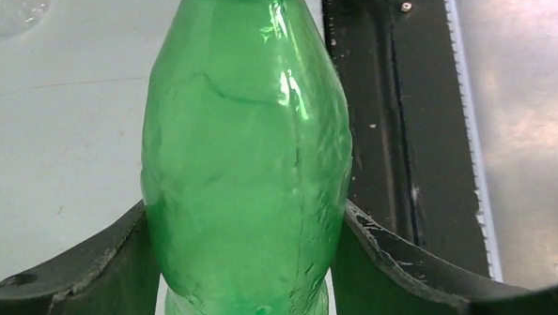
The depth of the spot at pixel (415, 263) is 8.6 cm.
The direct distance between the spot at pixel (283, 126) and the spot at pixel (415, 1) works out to 37.8 cm.
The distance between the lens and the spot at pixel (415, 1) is 41.0 cm.
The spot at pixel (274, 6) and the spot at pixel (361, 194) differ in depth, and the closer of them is the spot at pixel (274, 6).
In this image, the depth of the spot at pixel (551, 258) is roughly 35.9 cm.
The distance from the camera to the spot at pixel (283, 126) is 9.0 cm.
